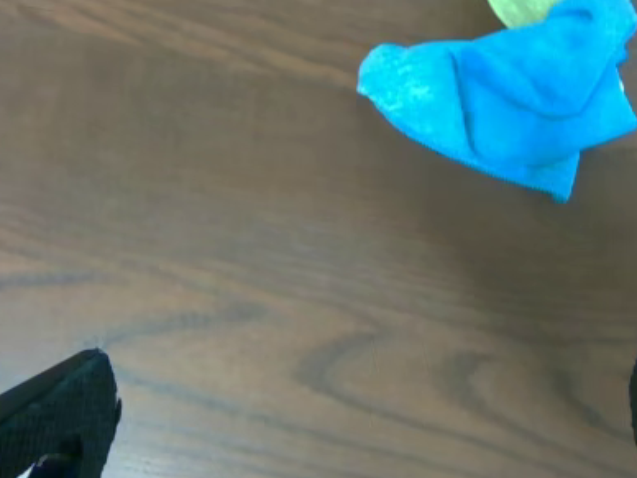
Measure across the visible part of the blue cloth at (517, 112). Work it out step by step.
Physical span ≈ 13.3 cm
Opposite edges: (492, 34), (542, 189)
Apparent span = √((542 − 492)² + (189 − 34)²) = 163 px
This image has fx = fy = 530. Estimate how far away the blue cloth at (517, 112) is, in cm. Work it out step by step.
Distance from the camera = focal length × physical span ÷ apparent span = 530 × 13.3 ÷ 163 = 43.2 cm
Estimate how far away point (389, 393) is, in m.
0.346
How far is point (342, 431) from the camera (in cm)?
33.4
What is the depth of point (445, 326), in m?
0.368
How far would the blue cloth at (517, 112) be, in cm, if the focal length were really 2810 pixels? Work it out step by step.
Distance from the camera = focal length × physical span ÷ apparent span = 2810 × 13.3 ÷ 163 = 229.3 cm
